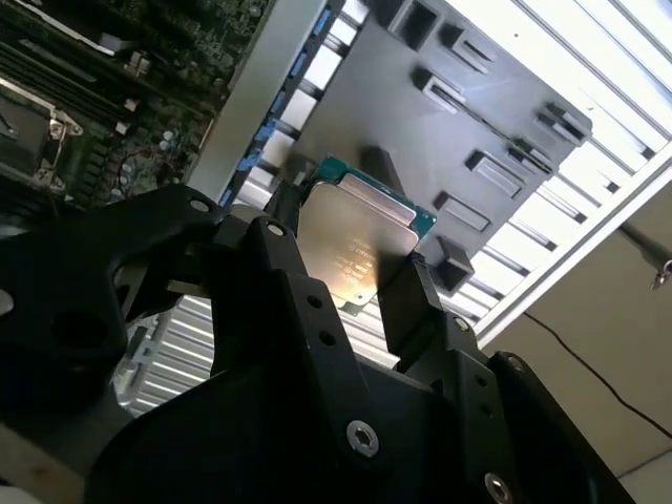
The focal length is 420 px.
closer one (pixel (296, 25), the cpu at (352, 236))	the cpu at (352, 236)
pixel (585, 272) depth estimate	1493 millimeters
camera-to-pixel (630, 460) distance	2298 millimeters
camera-to-pixel (121, 382) distance	286 millimeters
pixel (470, 200) distance from viewpoint	398 millimeters
sensor-to-pixel (194, 363) distance	511 millimeters
camera-to-pixel (323, 46) distance	326 millimeters
